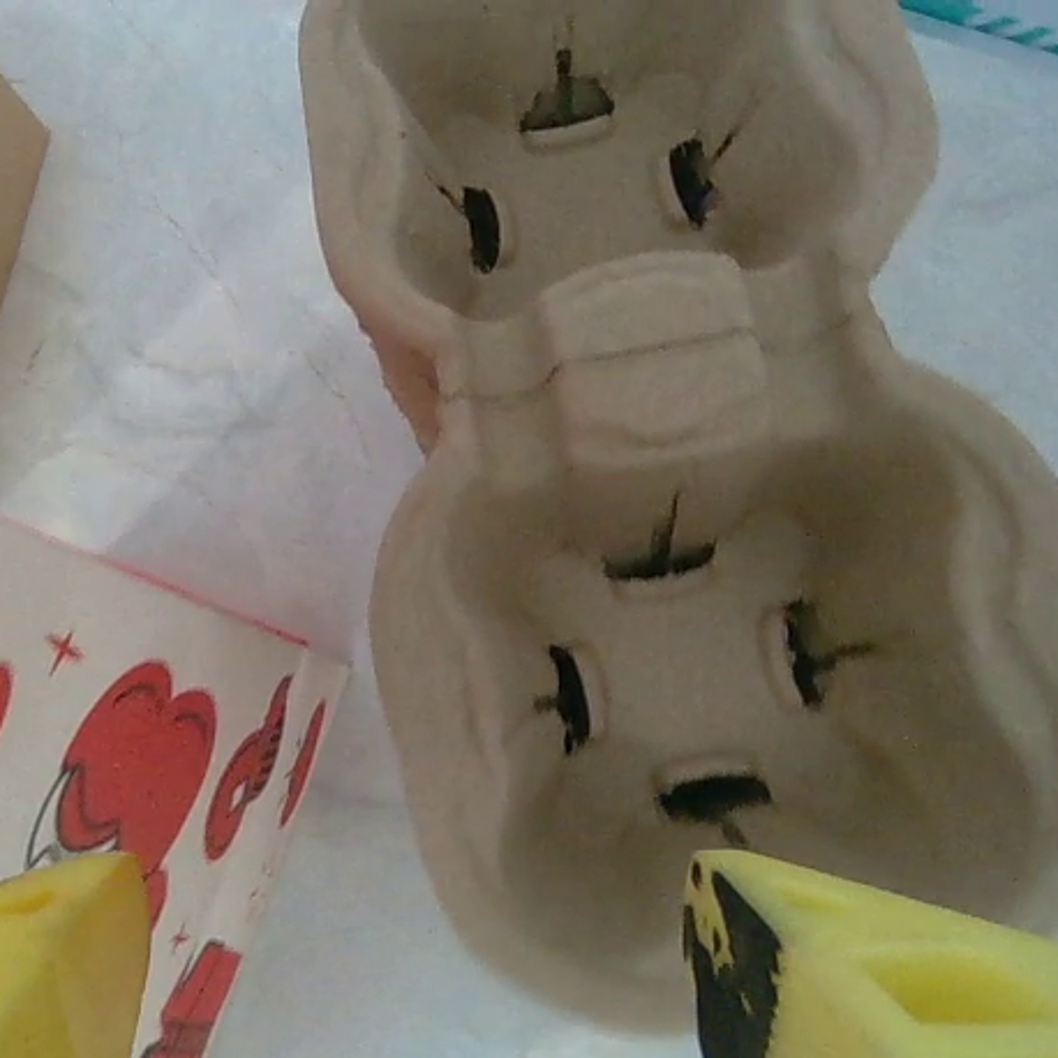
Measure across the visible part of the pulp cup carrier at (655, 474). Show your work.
True size ≈ 9.8 cm
Edges: (382, 543), (974, 395)
Size in the image = √((974 - 382)² + (543 - 395)²) = 610 px
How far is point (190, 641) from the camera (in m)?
0.17
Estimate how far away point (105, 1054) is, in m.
0.08
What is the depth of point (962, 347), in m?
0.29
